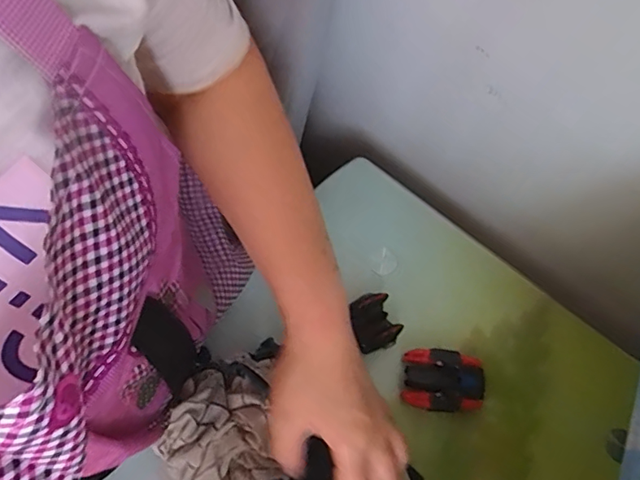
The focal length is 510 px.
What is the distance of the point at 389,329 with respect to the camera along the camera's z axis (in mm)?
491

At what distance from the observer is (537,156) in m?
0.487

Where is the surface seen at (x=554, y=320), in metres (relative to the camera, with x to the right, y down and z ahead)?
(0.244, 0.083, 0.524)

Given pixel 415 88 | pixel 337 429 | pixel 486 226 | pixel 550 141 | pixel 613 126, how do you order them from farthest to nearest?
1. pixel 486 226
2. pixel 415 88
3. pixel 550 141
4. pixel 613 126
5. pixel 337 429

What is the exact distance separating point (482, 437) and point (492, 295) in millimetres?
141

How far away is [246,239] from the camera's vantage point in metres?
0.360

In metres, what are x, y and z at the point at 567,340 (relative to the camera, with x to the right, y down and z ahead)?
(0.256, 0.104, 0.522)

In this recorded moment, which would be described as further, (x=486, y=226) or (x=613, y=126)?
(x=486, y=226)

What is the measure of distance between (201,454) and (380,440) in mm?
158

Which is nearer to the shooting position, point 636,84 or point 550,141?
point 636,84

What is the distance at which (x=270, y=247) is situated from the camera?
0.342m

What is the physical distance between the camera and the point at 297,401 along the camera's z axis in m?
0.331

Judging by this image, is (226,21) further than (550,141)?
No

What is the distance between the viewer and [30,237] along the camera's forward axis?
0.623ft

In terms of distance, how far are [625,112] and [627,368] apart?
274mm

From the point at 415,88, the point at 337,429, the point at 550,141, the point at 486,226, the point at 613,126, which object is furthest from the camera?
the point at 486,226

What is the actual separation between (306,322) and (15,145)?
0.667ft

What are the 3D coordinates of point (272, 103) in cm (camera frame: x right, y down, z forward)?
(-3.4, -9.6, 35.9)

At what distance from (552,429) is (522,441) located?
0.107ft

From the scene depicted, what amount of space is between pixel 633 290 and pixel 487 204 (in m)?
0.175

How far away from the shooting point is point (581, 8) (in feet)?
1.028

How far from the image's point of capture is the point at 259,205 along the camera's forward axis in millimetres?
340

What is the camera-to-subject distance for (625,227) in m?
0.490
